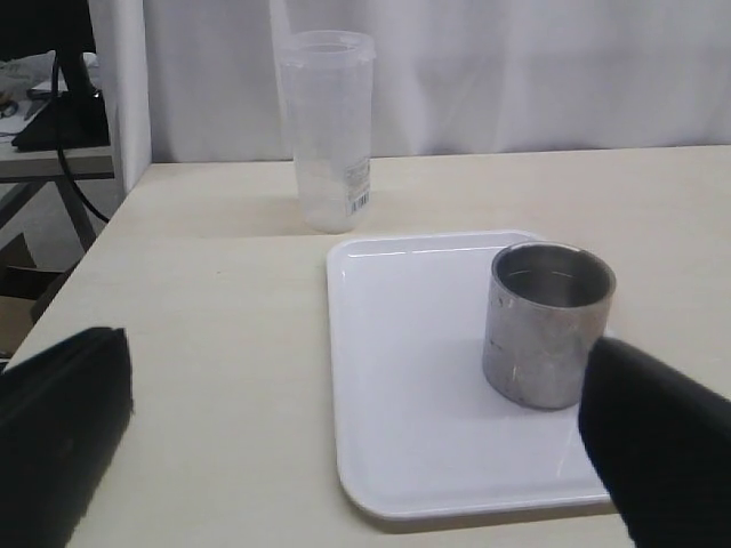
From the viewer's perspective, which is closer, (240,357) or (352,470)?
(352,470)

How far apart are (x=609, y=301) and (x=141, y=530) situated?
0.28 metres

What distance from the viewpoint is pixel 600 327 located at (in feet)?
1.08

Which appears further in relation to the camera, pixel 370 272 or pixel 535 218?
pixel 535 218

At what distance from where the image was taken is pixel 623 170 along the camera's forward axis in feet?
2.09

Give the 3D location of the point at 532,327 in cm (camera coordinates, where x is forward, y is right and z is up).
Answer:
(32.3, 9.7, -4.5)

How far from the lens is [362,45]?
487mm

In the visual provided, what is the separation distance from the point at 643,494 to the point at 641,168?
61.9 cm

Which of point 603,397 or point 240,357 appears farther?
point 240,357

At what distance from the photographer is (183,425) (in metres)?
0.34

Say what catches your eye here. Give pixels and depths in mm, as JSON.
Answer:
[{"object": "pale worktop", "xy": [218, 341], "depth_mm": 407}, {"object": "cup", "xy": [548, 324], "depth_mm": 319}, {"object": "white tray", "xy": [411, 387], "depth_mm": 363}]

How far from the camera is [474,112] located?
2.168ft

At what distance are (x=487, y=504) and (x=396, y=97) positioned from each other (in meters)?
0.47

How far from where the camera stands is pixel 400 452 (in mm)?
322

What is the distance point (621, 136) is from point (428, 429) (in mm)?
505

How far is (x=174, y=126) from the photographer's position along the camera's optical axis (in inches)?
25.89

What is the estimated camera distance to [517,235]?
1.654 feet

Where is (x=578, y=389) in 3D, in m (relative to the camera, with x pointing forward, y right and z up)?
(0.344, 0.131, -0.086)
